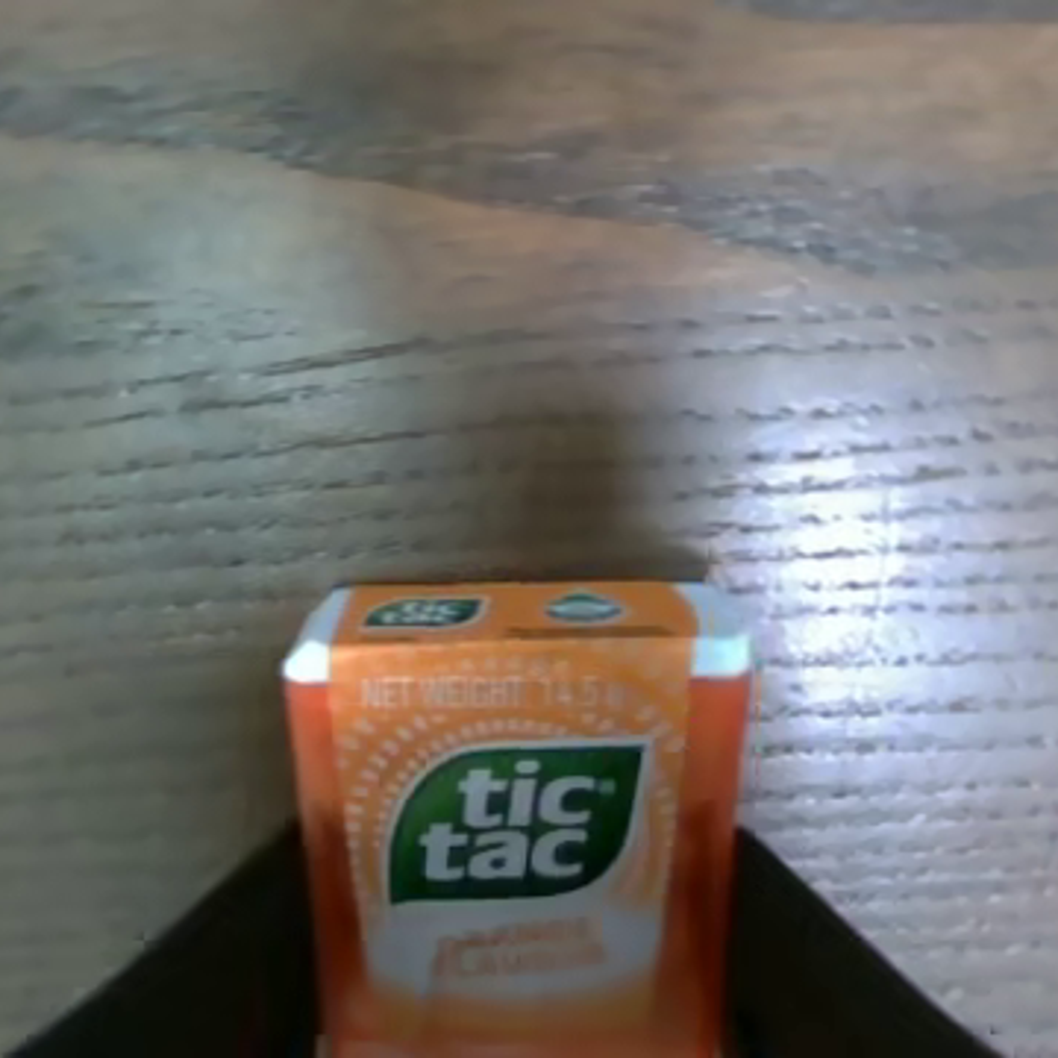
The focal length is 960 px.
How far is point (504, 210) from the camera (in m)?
0.084
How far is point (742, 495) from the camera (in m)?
0.090
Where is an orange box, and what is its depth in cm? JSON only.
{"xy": [515, 709], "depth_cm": 7.6}
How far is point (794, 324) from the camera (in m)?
0.086
